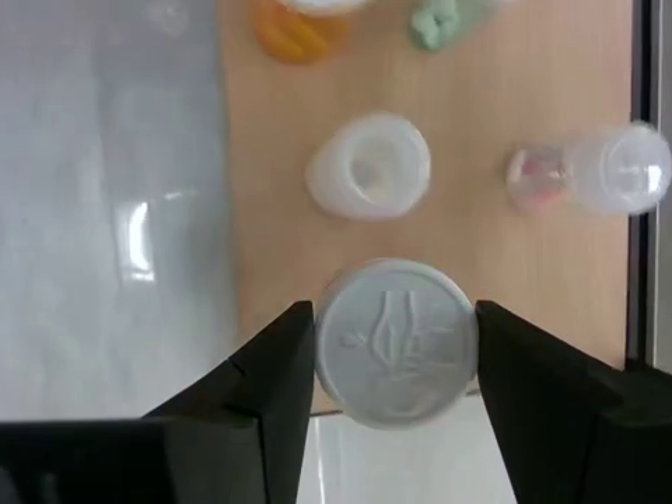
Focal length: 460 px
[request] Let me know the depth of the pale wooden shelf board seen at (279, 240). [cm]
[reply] 19.2 cm
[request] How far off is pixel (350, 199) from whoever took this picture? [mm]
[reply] 136 mm
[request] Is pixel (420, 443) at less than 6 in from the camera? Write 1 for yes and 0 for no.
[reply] 0
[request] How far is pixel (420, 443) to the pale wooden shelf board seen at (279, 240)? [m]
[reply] 0.154 m
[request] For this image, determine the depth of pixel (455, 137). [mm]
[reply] 201 mm
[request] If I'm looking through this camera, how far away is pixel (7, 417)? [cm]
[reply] 22.1 cm
